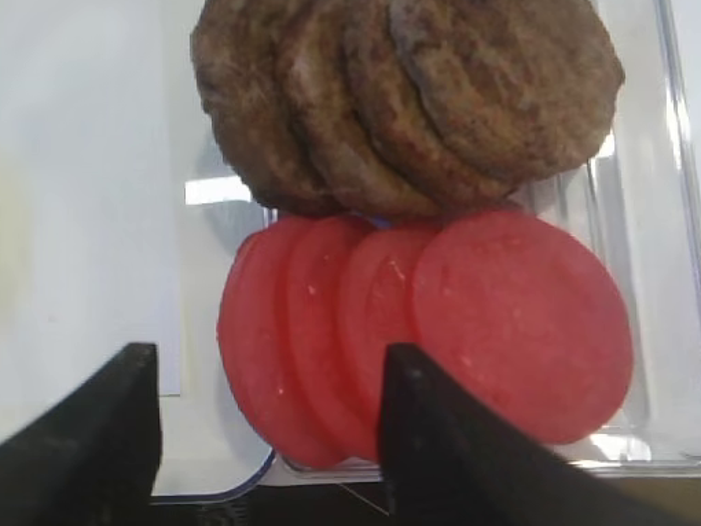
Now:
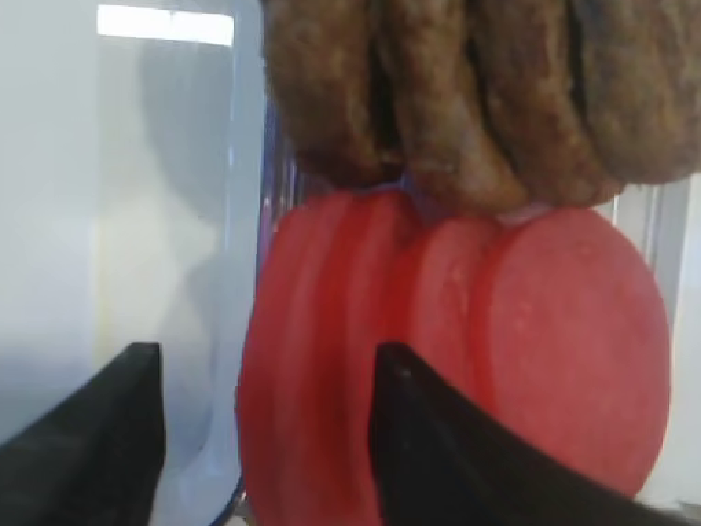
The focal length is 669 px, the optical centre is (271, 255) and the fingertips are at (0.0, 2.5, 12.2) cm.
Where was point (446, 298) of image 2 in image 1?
[383, 283]
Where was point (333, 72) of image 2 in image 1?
[252, 142]
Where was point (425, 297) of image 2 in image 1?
[361, 282]
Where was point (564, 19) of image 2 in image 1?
[405, 85]
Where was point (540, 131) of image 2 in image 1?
[408, 154]
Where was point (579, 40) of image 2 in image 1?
[419, 94]
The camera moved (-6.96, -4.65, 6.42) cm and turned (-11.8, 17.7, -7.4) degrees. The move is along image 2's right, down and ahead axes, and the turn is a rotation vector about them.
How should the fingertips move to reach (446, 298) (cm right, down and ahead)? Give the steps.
In image 1: (383, 283)
Lens distortion: small
Without the rotation = (383, 283) rotated by (11.8, -17.7, 7.4) degrees = (179, 144)
Parallax in x = 179 - 446 = -267 px
Pixels from centre = 179 - 271 = -92 px
Depth = (focal length * move right - pixels from centre * move ahead) / parallax = (669 * (-6.96) - (-92) * 6.42) / (-267) = (-4656.24 - (-590.64)) / (-267) = -4065.6 / (-267) = 15.2 cm
Right of the camera = (x - centre x) * depth / focal length = (446 - 271) * 15.2 / 669 = 4.0 cm
Down from the camera = (y - centre y) * depth / focal length = (298 - 255) * 15.2 / 669 = 1.0 cm
From the fingertips = (right, down, depth) - fingertips = (4.0, 1.0, 15.2) - (0.0, 2.5, 12.2) = (4.0, -1.5, 3.0) cm
Between the fingers? no
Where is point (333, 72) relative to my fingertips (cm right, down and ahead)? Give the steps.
In image 1: (252, 142)
Lens distortion: small
Without the rotation = (252, 142) rotated by (11.8, -17.7, 7.4) degrees = (55, -35)
Parallax in x = 55 - 333 = -278 px
Pixels from centre = 55 - 271 = -216 px
Depth = (focal length * move right - pixels from centre * move ahead) / parallax = (669 * (-6.96) - (-216) * 6.42) / (-278) = (-4656.24 - (-1386.72)) / (-278) = -3269.52 / (-278) = 11.8 cm
Right of the camera = (x - centre x) * depth / focal length = (333 - 271) * 11.8 / 669 = 1.1 cm
Down from the camera = (y - centre y) * depth / focal length = (72 - 255) * 11.8 / 669 = -3.2 cm
From the fingertips = (right, down, depth) - fingertips = (1.1, -3.2, 11.8) - (0.0, 2.5, 12.2) = (1.1, -5.7, -0.4) cm
Between the fingers? no
